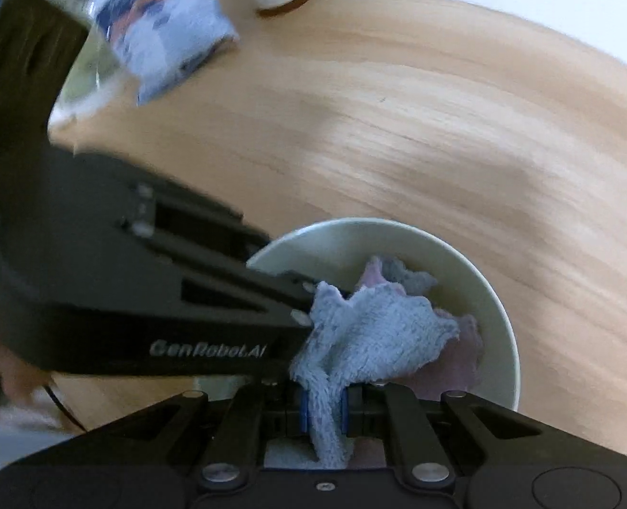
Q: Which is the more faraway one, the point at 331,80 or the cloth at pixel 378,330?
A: point at 331,80
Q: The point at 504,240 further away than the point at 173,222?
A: Yes.
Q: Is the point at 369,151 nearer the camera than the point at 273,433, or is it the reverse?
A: point at 273,433
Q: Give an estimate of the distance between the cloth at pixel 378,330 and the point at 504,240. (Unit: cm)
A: 12.1
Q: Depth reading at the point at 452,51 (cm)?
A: 24.0
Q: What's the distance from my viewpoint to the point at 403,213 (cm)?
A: 20.9
